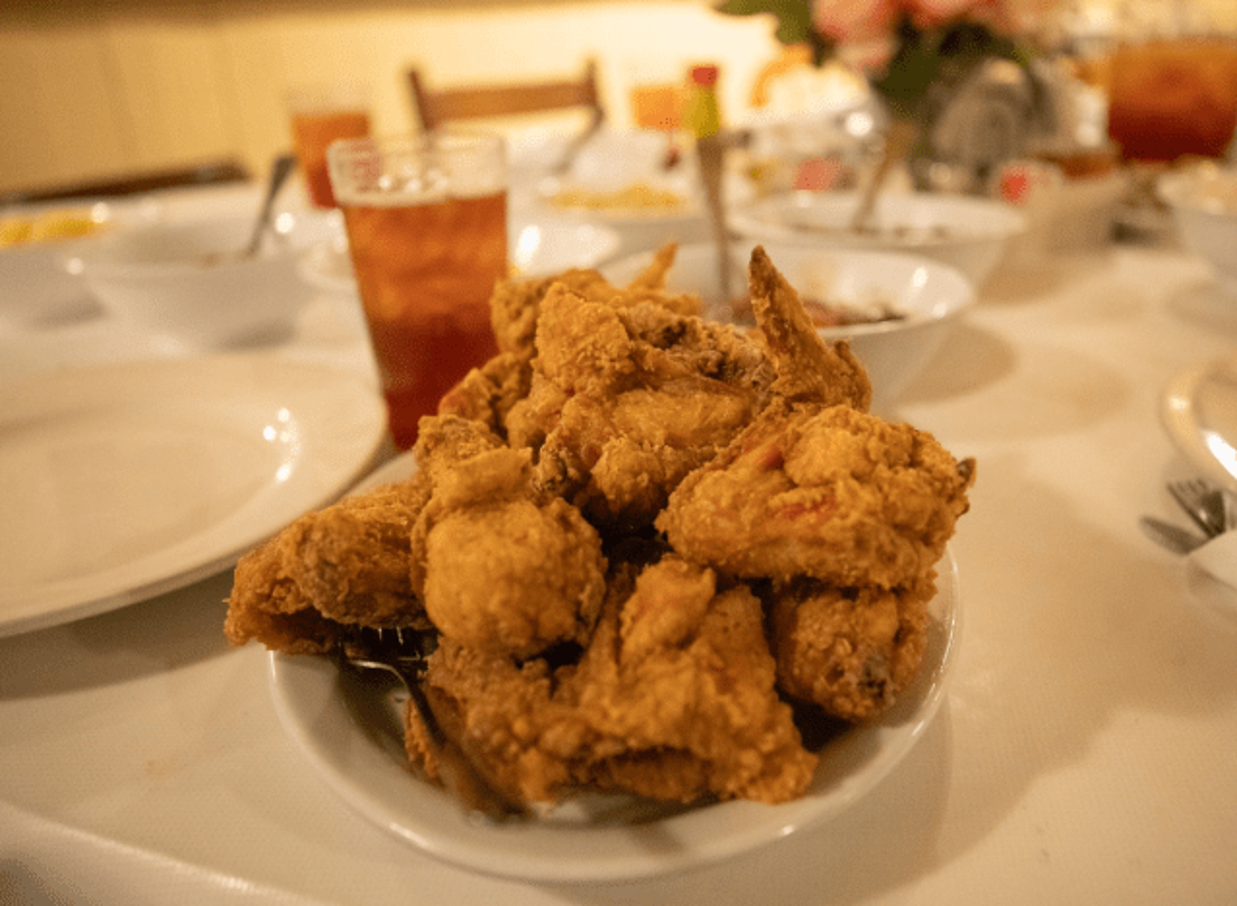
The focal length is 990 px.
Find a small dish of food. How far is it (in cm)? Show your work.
Location: (889, 227)
Edges: (734, 215), (1017, 235)
Size in the image = sqrt((1017 - 734)^2 + (235 - 215)^2) = 284 px
Actual size: about 22.2 cm
Distance = focal length * actual size / size in the image = 990 * 22.2 / 284 = 77.4 cm
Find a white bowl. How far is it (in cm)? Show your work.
Location: (854, 289)
Edges: (614, 262), (955, 324)
Size in the image = sqrt((955 - 614)^2 + (324 - 262)^2) = 347 px
Actual size: about 21.1 cm
Distance = focal length * actual size / size in the image = 990 * 21.1 / 347 = 60.2 cm
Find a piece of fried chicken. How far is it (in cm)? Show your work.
Location: (635, 703)
Edges: (411, 742), (775, 695)
Size in the image = sqrt((775 - 411)^2 + (742 - 695)^2) = 367 px
Actual size: about 10.9 cm
Distance = focal length * actual size / size in the image = 990 * 10.9 / 367 = 29.4 cm
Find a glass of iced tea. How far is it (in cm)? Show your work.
Location: (424, 258)
Edges: (413, 440), (424, 134)
Size in the image = sqrt((424 - 413)^2 + (440 - 134)^2) = 306 px
Actual size: about 15.9 cm
Distance = focal length * actual size / size in the image = 990 * 15.9 / 306 = 51.4 cm
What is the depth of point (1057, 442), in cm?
52.3
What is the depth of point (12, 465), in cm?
48.6
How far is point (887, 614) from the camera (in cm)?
30.6
